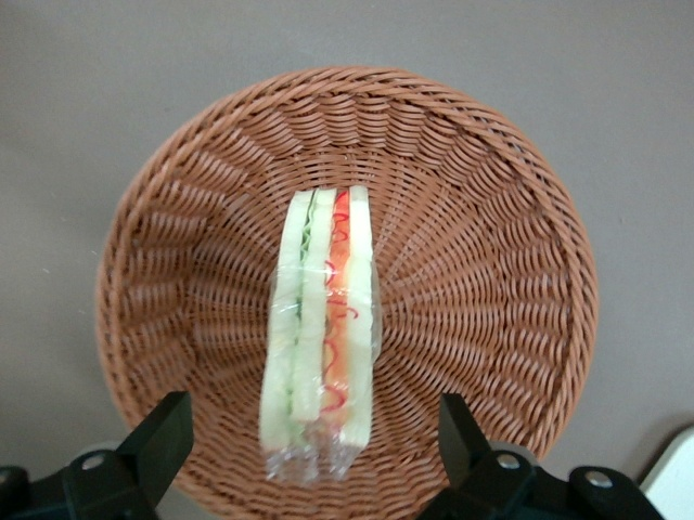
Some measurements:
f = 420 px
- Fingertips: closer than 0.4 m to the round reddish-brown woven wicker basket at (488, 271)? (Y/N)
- Y.
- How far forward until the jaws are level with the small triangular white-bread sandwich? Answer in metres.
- 0.037 m.
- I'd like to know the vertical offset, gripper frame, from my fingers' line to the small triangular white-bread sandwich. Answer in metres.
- 0.016 m up.
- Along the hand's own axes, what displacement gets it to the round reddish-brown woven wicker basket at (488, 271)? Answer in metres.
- 0.106 m right, then 0.028 m up, then 0.124 m forward.
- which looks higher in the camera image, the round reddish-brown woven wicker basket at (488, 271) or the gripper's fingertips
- The round reddish-brown woven wicker basket at (488, 271).
